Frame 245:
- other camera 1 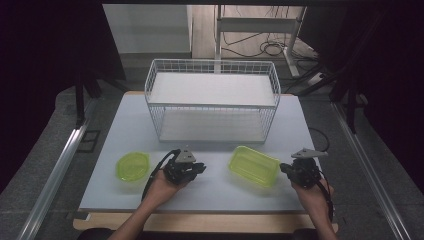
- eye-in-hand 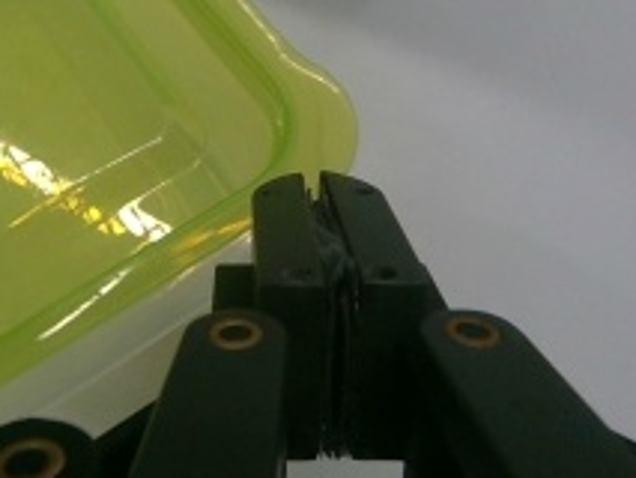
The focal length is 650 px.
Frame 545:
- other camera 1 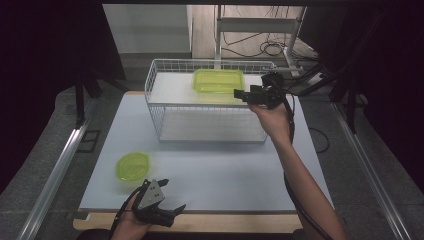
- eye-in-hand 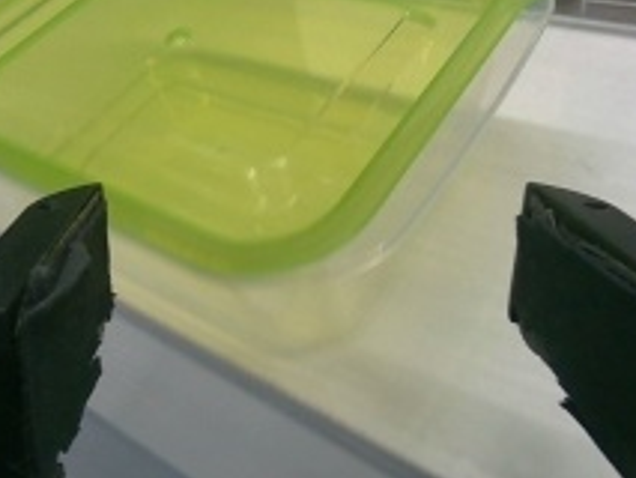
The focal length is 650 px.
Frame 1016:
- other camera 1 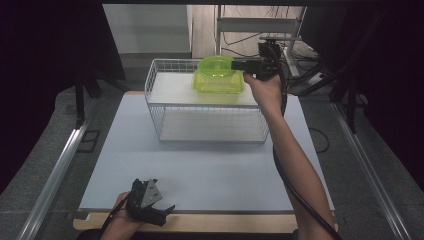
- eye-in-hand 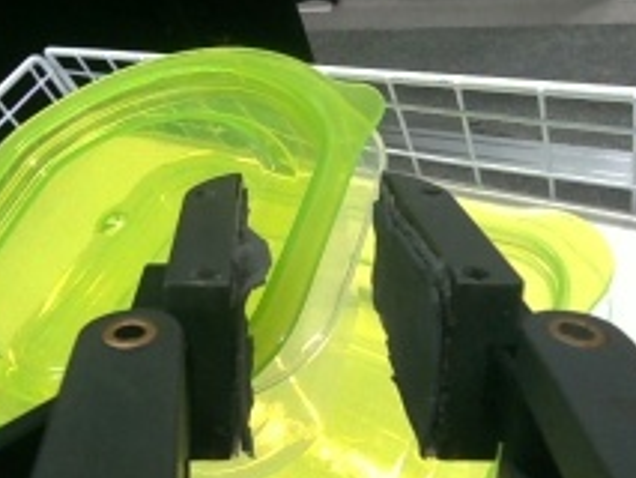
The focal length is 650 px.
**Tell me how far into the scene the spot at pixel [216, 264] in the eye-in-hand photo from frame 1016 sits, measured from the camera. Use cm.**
7.8 centimeters from the camera.

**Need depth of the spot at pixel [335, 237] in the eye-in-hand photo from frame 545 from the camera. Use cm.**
Roughly 10.8 centimeters.

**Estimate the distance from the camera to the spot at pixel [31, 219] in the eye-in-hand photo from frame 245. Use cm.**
Its depth is about 16.1 centimeters.

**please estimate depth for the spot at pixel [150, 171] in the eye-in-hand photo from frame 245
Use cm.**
It's 16.8 centimeters away.

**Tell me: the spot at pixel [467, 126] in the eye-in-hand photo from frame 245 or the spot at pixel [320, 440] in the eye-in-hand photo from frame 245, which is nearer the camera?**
The spot at pixel [320, 440] in the eye-in-hand photo from frame 245 is closer.

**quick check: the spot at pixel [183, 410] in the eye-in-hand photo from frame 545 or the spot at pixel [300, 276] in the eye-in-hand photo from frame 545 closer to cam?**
the spot at pixel [300, 276] in the eye-in-hand photo from frame 545

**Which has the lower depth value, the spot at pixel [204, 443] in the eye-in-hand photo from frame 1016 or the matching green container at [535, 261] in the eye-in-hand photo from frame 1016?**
The closer one is the spot at pixel [204, 443] in the eye-in-hand photo from frame 1016.

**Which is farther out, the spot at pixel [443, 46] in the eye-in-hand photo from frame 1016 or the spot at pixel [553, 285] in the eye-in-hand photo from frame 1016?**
The spot at pixel [443, 46] in the eye-in-hand photo from frame 1016 is the more distant one.

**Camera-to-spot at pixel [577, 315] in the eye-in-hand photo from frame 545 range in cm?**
It's about 8.7 centimeters away.

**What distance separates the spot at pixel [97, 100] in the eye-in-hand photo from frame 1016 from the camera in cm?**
It's about 17.2 centimeters away.

